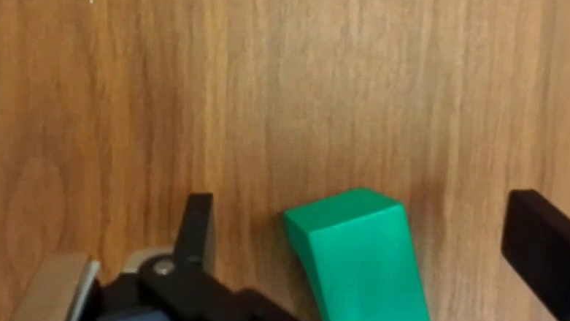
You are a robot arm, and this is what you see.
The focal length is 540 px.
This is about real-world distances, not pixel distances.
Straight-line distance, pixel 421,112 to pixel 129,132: 10 cm.
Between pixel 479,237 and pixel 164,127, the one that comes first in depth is pixel 164,127.
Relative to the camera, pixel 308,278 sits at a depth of 17 cm.
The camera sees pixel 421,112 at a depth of 19 cm.
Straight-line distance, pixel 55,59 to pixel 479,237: 16 cm.
